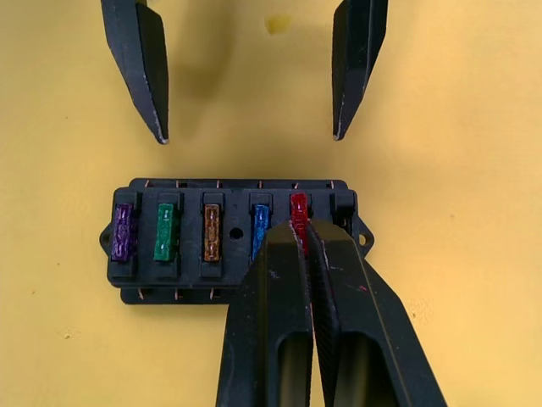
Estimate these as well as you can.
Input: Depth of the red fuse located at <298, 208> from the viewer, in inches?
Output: It's roughly 4.2 in from the lens.
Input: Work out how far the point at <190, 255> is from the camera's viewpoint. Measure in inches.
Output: It's 4.6 in away.
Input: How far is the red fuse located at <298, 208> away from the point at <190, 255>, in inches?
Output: Estimated: 1.6 in.
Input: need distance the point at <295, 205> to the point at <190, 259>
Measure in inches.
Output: It's about 1.6 in.
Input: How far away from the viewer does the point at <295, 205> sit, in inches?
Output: Approximately 4.2 in.
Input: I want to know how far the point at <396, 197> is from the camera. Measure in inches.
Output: The depth is 5.9 in.
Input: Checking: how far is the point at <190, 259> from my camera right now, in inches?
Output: That's 4.6 in.
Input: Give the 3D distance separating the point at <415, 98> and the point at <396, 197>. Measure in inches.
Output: I get 2.0 in.
